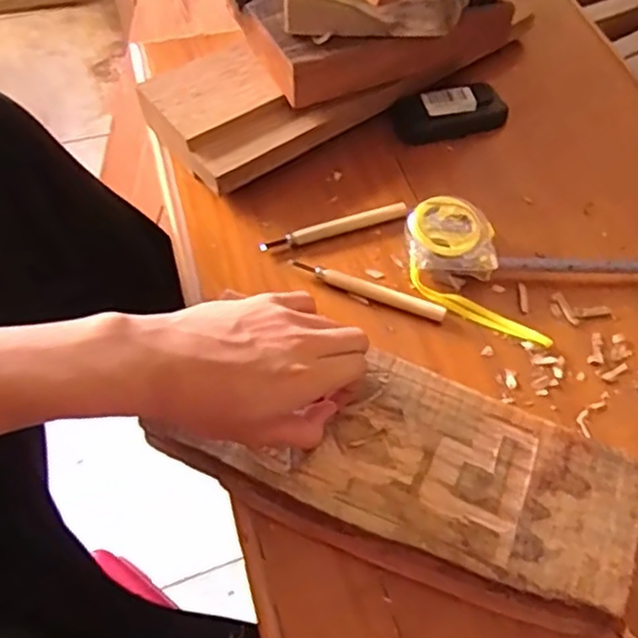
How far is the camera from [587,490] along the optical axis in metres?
0.41

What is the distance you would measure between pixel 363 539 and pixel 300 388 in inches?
4.08

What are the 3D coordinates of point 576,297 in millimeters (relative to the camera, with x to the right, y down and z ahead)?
(208, -18, 529)

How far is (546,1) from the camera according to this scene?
693 mm

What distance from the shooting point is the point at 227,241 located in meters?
0.56

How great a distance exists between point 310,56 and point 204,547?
0.88 meters

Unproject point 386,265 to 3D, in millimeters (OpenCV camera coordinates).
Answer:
(56, -44, 552)

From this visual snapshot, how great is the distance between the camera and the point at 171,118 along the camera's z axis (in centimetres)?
56.7

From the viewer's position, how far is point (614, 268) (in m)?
0.53

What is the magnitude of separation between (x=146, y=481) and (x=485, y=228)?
89.7 cm

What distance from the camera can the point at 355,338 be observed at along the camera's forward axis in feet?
1.39

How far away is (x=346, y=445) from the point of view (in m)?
0.43

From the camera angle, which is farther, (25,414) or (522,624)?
(522,624)

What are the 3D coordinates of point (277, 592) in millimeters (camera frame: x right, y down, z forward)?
(-24, 167, 430)

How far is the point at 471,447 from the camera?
430 millimetres

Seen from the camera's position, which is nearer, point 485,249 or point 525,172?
point 485,249

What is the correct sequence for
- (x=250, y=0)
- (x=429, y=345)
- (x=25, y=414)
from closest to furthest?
(x=25, y=414), (x=429, y=345), (x=250, y=0)

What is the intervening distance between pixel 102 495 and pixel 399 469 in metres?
0.93

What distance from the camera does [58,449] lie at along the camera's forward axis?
47.53 inches

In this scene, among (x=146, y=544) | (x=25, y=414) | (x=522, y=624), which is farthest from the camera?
(x=146, y=544)

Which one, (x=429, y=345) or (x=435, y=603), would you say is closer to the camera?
(x=435, y=603)

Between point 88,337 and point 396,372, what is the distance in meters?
0.20

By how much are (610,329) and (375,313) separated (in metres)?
0.19
